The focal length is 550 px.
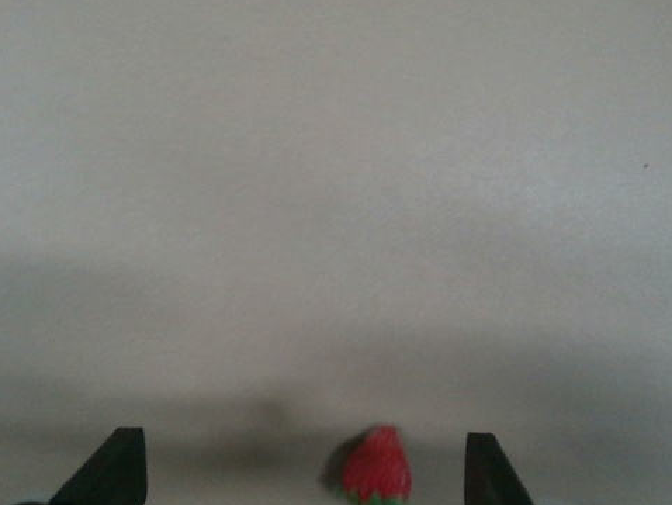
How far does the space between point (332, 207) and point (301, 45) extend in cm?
7.3

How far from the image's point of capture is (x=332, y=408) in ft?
0.808

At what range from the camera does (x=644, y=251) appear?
0.896 ft

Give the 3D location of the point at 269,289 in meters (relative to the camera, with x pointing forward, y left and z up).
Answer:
(0.241, 0.029, -0.016)

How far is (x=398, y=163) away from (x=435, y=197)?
23 millimetres

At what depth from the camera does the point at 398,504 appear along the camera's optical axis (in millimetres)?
224

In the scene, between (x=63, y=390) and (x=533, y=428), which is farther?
(x=533, y=428)

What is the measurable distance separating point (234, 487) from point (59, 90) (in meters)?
0.185

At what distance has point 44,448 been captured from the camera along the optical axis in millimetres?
225

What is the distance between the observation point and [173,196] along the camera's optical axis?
23.4cm

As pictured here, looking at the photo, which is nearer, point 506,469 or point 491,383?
point 506,469

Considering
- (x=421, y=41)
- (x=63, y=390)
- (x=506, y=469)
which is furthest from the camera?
(x=421, y=41)

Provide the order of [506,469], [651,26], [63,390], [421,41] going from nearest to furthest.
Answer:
1. [506,469]
2. [63,390]
3. [421,41]
4. [651,26]

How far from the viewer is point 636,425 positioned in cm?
27.3

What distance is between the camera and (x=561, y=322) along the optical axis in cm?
26.5

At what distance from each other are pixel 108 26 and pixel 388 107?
12.5cm

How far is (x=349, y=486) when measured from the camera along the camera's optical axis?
228 mm

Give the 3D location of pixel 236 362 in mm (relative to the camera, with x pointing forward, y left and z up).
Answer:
(239, 43, -48)

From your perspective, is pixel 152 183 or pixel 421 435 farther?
pixel 421 435

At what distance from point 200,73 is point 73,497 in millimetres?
176

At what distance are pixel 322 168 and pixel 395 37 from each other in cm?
7.0

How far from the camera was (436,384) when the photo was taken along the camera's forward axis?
0.255 m

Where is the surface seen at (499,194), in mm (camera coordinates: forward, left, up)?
(259, -78, 28)
